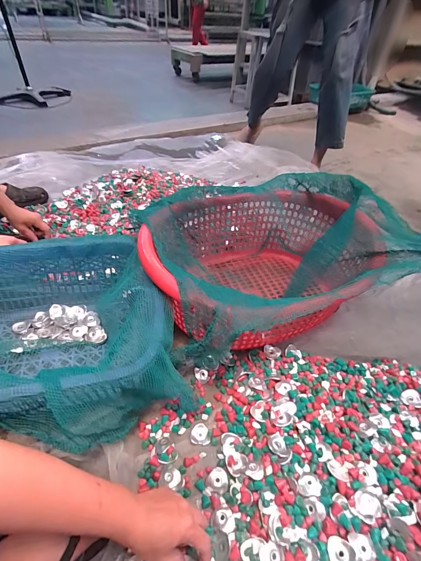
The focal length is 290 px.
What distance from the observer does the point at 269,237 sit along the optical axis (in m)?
0.873

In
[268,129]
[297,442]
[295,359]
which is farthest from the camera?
[268,129]

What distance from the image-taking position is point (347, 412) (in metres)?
0.527

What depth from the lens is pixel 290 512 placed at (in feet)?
1.377

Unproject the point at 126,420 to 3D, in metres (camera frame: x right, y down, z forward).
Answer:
(-0.131, 0.219, 0.457)

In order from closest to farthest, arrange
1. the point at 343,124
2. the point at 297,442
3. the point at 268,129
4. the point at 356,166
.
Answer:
the point at 297,442 < the point at 343,124 < the point at 356,166 < the point at 268,129

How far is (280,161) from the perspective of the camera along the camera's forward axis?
1283mm

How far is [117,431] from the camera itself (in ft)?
1.494

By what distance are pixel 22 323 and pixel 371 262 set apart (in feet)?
2.483

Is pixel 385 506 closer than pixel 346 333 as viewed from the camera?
Yes

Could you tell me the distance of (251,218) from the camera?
83.3 cm

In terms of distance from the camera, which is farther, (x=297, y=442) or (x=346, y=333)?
(x=346, y=333)

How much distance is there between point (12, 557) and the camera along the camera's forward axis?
0.357 m

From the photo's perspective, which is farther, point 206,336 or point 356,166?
point 356,166

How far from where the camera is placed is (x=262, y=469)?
470 mm

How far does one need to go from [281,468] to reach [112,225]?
793 mm

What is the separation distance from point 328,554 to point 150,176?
1065 millimetres

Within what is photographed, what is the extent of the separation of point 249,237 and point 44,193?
0.754 m

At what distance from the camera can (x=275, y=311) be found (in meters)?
0.490

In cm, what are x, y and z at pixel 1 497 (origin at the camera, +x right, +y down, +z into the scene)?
(-19.9, 20.7, 27.9)

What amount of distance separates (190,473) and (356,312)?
0.492m

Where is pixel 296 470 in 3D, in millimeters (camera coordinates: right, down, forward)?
(137, 301, 465)

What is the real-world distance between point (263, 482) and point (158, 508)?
172mm
